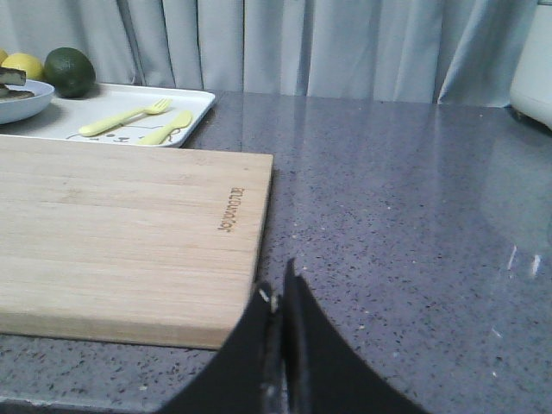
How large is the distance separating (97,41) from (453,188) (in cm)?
62.9

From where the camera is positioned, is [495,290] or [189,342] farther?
[495,290]

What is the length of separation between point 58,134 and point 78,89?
16.6 cm

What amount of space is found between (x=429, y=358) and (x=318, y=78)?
60.1 cm

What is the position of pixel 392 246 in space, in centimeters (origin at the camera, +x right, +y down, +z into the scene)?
(8.6, 3.6, 31.0)

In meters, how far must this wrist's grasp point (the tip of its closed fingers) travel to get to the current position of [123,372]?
0.118

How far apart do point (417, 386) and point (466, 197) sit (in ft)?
0.796

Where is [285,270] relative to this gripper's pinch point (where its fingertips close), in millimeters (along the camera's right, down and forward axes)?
(5, 15, 156)

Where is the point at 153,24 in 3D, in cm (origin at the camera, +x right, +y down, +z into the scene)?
(-19.8, -28.6, 70.9)

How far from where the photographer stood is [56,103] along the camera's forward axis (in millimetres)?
599

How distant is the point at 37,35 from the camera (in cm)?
73.2

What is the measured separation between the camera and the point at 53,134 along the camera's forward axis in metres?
0.479

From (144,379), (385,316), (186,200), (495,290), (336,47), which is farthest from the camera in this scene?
(336,47)

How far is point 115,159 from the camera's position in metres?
0.386

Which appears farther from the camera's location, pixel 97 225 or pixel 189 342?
pixel 97 225

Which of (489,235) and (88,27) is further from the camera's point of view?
(88,27)

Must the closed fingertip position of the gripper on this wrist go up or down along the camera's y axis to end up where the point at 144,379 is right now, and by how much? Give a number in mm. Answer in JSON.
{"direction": "down", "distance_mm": 51}

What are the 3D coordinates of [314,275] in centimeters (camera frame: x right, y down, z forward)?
(2.6, 5.0, 27.1)

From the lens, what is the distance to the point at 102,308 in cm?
21.2

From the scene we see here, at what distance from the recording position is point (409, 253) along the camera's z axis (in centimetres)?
30.3

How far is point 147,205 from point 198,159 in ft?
0.323

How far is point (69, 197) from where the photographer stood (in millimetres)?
315

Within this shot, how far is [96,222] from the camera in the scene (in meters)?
0.285

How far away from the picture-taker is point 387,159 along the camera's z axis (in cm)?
47.7

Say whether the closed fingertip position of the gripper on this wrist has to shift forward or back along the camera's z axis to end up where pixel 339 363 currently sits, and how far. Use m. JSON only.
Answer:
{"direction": "back", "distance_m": 0.043}

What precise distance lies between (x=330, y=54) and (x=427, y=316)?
569 mm

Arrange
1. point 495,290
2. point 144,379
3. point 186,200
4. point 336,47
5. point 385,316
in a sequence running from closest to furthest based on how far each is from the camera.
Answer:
point 144,379 → point 385,316 → point 495,290 → point 186,200 → point 336,47
